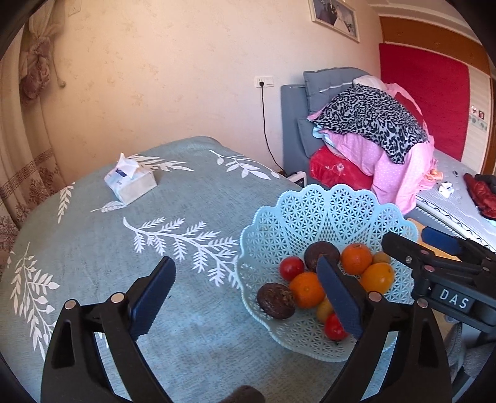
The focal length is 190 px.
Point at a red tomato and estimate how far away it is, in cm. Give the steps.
Location: (291, 266)
Edge pixels: (280, 274), (301, 259)
Size in the image = sqrt((301 - 280)^2 + (274 - 259)^2) = 26 px
True size ≈ 2.8 cm
Distance from the camera = focal length * true size / size in the image = 190 * 2.8 / 26 = 20.5 cm
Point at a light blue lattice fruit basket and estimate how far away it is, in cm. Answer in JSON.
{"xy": [341, 216], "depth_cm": 24.4}
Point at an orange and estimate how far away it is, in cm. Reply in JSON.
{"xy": [305, 287], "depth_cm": 16.7}
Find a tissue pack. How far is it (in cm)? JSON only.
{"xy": [130, 181], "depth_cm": 34.3}
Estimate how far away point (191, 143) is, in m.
0.558
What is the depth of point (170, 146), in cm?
55.0
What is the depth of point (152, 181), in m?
0.389
